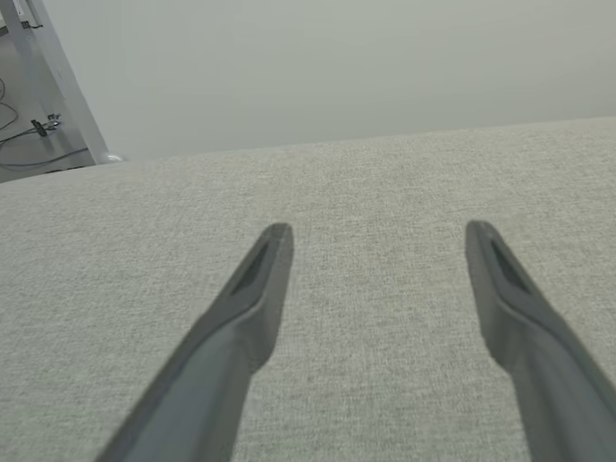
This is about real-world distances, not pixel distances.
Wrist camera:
measured distance the spot at pixel 606,17 to the spot at pixel 4,166: 148.0 cm.
measured distance the spot at pixel 155,171 to the spot at pixel 302,155: 11.8 cm.
measured distance the spot at pixel 153,310 to the spot at pixel 328,131: 41.8 cm.
the spot at pixel 4,166 depth (from camera): 131.4 cm.
the spot at pixel 302,155 z-depth: 34.0 cm.
the spot at pixel 101,44 distance to camera: 55.1 cm.
the spot at pixel 328,131 camera depth: 58.7 cm.
